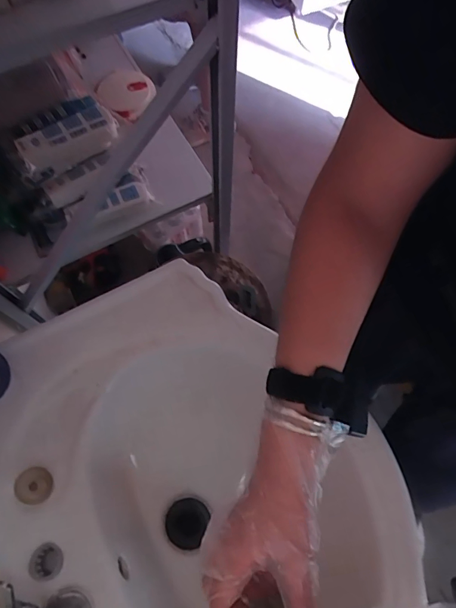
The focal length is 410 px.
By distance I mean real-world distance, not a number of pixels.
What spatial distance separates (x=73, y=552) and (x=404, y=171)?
46.7cm

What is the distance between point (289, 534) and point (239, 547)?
1.51 inches

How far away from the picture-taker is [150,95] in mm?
965

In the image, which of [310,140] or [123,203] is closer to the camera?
[123,203]

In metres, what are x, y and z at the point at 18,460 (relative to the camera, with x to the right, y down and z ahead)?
(-0.225, 0.169, 0.439)

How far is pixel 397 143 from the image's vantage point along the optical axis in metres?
0.224

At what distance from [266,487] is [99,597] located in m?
0.251

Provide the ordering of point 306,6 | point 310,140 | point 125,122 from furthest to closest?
point 306,6
point 310,140
point 125,122

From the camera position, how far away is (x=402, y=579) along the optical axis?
0.396m

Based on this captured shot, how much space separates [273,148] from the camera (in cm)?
158.0

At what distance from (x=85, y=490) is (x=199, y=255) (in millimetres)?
622

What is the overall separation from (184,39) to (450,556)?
213.6 cm

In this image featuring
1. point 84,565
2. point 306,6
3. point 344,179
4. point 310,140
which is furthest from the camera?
point 306,6

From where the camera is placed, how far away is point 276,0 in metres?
1.341

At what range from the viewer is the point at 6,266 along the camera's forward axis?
30.68 inches

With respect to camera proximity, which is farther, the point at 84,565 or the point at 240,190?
the point at 240,190

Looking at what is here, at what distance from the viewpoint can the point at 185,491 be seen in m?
0.563

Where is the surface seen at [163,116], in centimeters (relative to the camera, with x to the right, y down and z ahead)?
(-9.6, -27.7, 60.3)

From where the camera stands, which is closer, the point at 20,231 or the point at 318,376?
the point at 318,376

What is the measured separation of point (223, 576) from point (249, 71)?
1.892m

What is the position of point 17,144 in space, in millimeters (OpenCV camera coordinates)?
(-394, -298, 761)

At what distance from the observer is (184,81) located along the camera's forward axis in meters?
0.554

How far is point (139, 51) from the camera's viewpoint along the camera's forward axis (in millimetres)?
1624
